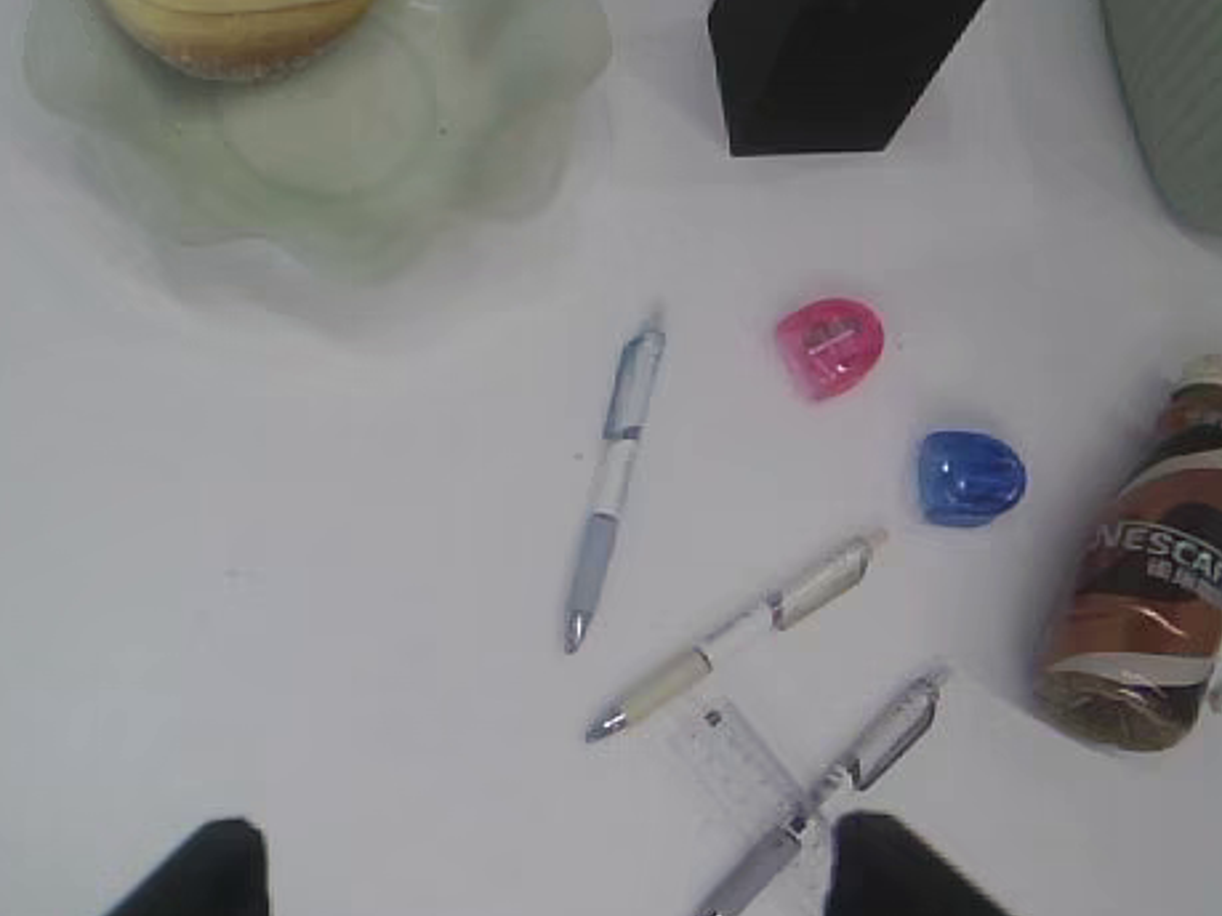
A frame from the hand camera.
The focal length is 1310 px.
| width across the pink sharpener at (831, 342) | 39 millimeters. |
